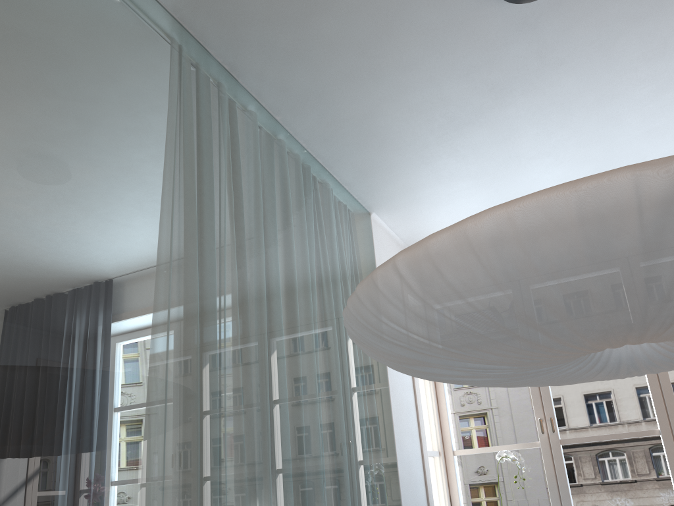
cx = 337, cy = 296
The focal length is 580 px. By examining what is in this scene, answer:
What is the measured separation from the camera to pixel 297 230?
8.45ft

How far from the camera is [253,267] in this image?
216cm

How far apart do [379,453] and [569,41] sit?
202 centimetres

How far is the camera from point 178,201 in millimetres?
1826

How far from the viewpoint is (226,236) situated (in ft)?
6.70

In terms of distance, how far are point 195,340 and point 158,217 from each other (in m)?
0.38

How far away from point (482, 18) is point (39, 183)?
1.65 meters

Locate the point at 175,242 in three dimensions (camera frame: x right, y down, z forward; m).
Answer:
(-0.49, -0.17, 1.77)

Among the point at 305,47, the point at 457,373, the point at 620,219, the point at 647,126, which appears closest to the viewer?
the point at 620,219

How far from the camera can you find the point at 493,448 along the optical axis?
3837 mm

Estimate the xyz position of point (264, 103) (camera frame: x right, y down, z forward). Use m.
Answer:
(-0.31, -0.83, 2.50)

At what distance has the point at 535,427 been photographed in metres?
56.8

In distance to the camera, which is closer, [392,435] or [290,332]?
[290,332]

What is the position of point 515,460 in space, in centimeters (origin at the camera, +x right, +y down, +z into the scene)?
(111, 101, 362)

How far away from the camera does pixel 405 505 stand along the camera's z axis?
3.10 meters

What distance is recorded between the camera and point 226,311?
194 centimetres

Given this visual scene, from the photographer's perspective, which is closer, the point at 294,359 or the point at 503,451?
the point at 294,359

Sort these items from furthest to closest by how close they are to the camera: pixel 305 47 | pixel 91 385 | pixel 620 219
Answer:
pixel 305 47 > pixel 91 385 > pixel 620 219

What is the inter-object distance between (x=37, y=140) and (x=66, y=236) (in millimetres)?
234

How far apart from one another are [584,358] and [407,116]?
152 cm

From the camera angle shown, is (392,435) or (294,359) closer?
(294,359)

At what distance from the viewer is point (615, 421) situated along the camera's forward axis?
175 feet

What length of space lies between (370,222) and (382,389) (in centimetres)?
103
